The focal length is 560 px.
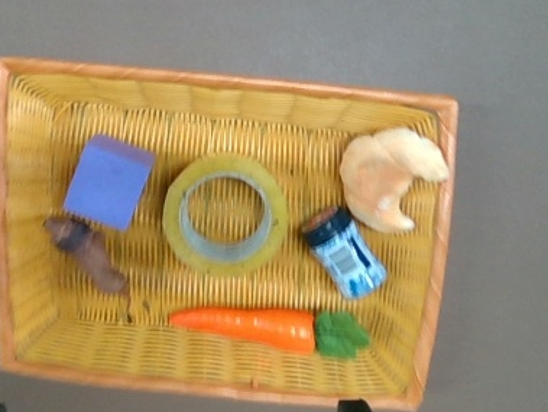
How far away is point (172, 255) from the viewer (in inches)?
21.57

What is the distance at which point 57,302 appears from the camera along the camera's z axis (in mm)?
536

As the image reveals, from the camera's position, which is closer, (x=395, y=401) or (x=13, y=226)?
(x=13, y=226)

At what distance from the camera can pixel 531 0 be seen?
1.752 feet

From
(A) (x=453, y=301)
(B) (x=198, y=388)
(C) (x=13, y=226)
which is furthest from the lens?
(A) (x=453, y=301)

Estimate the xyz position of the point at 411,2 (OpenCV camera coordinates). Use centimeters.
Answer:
(12.4, -18.6, 52.5)

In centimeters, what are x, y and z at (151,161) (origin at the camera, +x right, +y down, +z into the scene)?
(-11.0, -4.0, 49.2)

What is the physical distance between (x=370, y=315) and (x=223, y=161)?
21.5cm

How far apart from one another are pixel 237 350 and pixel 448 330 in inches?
8.44

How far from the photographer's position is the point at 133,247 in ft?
1.782

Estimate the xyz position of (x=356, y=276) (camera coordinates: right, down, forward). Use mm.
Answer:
(73, 64, 519)

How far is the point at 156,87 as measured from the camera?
1.529ft

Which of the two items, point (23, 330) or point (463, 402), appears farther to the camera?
point (463, 402)

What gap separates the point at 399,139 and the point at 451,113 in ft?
0.154

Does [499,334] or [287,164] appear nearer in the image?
[287,164]

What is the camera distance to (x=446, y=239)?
1.651 ft

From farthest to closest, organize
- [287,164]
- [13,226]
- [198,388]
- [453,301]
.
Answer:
[453,301]
[287,164]
[198,388]
[13,226]

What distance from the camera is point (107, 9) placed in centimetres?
50.3

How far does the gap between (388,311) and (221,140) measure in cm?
22.9

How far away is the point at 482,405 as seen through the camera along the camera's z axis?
1.968 feet

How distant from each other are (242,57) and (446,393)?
1.304 ft

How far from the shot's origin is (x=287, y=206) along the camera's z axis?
551 mm

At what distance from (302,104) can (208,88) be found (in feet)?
0.269
